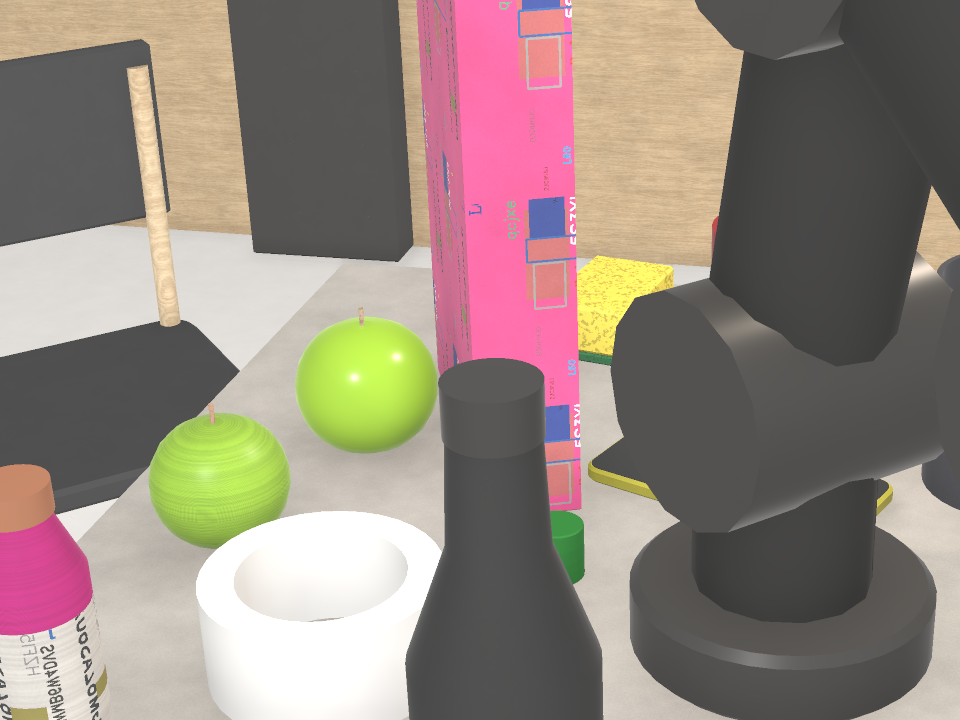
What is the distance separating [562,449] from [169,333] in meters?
1.497

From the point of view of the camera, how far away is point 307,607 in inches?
30.55

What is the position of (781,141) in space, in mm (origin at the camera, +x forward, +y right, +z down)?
(601, 109, -79)

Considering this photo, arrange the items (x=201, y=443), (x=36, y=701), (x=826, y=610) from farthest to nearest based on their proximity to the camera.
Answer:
(x=201, y=443) → (x=826, y=610) → (x=36, y=701)

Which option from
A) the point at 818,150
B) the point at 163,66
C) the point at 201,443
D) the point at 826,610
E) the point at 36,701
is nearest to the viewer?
the point at 818,150

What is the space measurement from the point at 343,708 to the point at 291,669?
1.12 inches

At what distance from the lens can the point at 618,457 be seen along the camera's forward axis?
0.896 m

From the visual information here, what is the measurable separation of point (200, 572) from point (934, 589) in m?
0.319

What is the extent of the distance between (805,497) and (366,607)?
220mm

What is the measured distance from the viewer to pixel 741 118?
24.43 inches

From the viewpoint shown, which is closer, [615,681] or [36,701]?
[36,701]

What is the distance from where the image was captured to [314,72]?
361.2cm

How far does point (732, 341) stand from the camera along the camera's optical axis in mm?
632

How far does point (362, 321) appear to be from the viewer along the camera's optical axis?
90.9 cm

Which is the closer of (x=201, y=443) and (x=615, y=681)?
(x=615, y=681)

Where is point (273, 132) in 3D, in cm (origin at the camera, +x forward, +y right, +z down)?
(369.9, -45.7, -50.4)

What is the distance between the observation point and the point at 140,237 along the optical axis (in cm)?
397.1

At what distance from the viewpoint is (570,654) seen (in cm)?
48.8

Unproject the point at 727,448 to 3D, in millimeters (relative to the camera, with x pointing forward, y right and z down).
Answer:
(648, 96, 34)

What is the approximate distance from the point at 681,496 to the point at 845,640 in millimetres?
90

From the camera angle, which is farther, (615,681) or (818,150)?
(615,681)

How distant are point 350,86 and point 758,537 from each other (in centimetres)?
301.6

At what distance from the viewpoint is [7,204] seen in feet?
7.009
